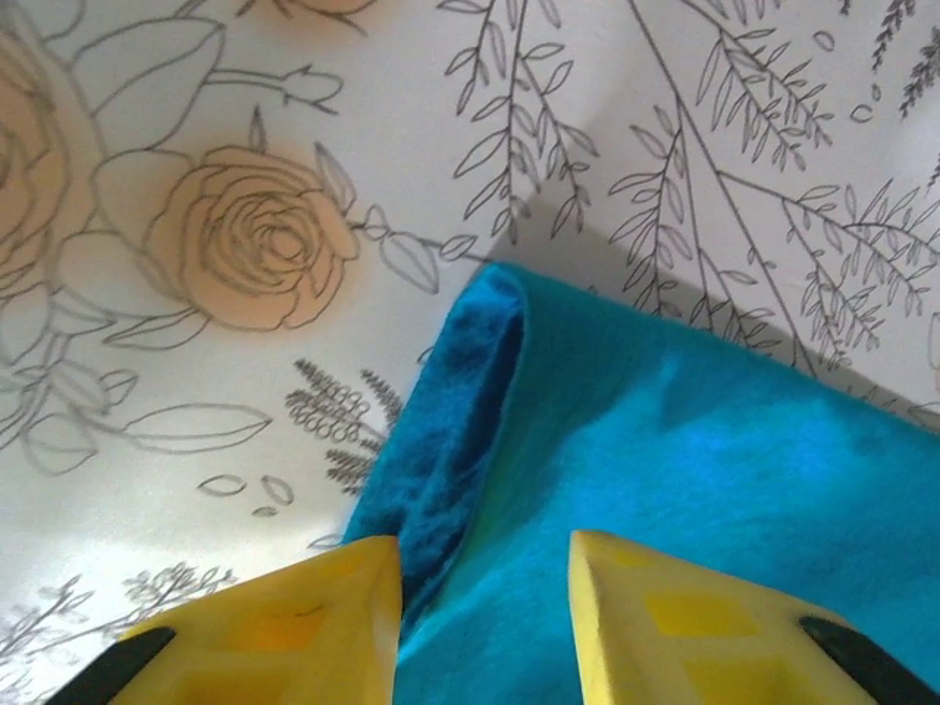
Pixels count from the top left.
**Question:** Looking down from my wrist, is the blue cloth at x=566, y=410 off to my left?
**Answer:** No.

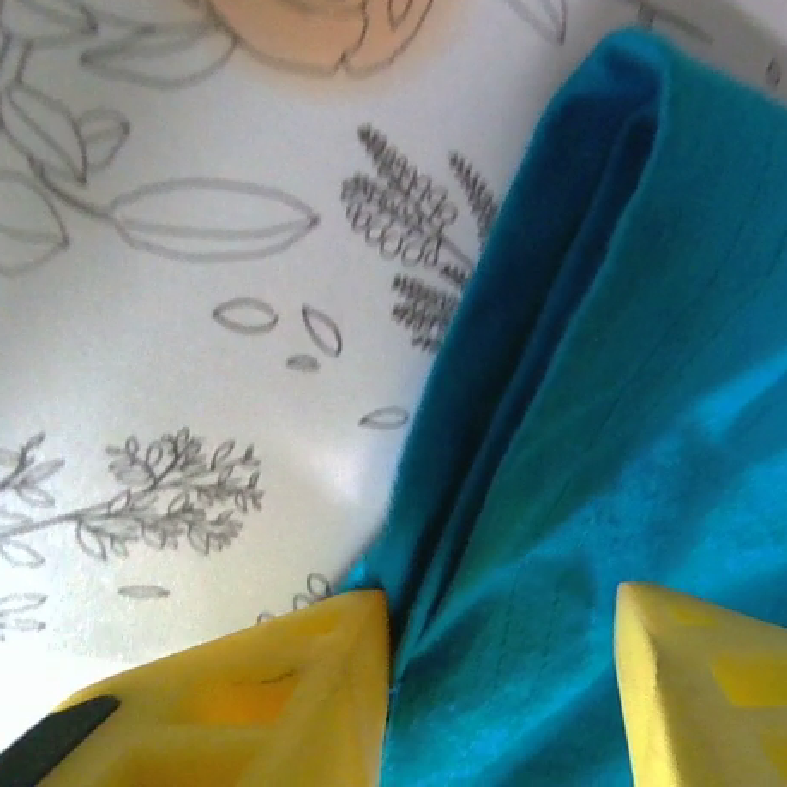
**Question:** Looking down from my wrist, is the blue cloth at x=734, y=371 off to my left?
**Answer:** No.

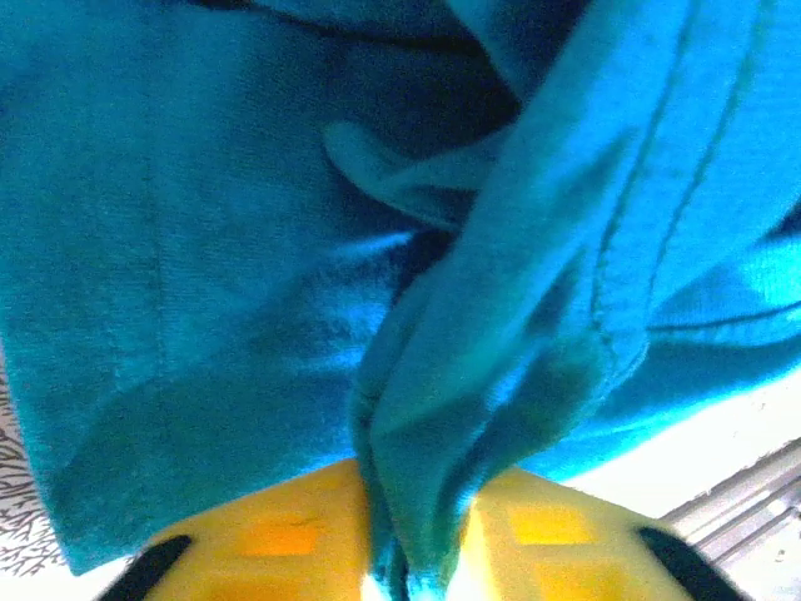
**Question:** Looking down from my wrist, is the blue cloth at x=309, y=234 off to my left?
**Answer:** Yes.

